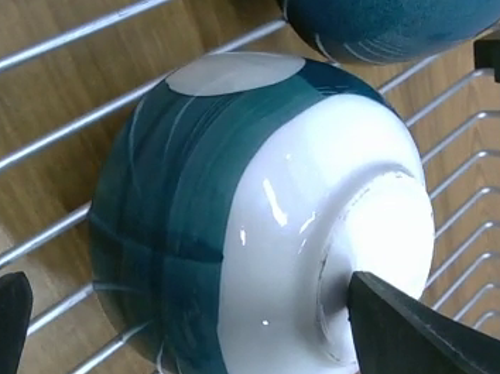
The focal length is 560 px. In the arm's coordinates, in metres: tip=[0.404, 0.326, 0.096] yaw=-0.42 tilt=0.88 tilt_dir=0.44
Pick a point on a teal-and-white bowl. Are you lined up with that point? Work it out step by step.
Teal-and-white bowl: pixel (233, 209)
Where the gripper would land if it went straight down: (185, 285)
Error right in the image ≈ 0.002 m
Error up in the image ≈ 0.024 m
Image right, in the arm's axes = (cos(yaw), sin(yaw)) = (cos(-0.42), sin(-0.42)) = (0.913, -0.408)
Image up, in the arm's axes = (-sin(yaw), cos(yaw)) = (0.408, 0.913)
Move = error right · image right + error up · image up = 0.002 · (0.913, -0.408) + 0.024 · (0.408, 0.913) = (0.012, 0.021) m
Target = tip + move = (0.404, 0.326) + (0.012, 0.021) = (0.416, 0.347) m
Length of the move = √(0.012² + 0.021²) = 0.024 m
Lined up (within 0.02 m)? 0.024 ≥ 0.02, so no
